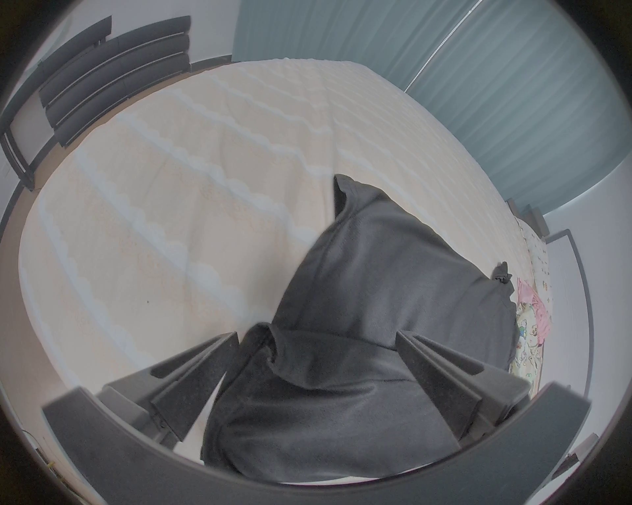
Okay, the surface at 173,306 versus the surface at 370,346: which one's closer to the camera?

surface at 173,306

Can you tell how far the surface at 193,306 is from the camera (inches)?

3.9

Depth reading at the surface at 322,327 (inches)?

4.5

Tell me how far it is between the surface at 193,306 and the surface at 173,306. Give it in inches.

0.6

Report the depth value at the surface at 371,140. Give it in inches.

9.9

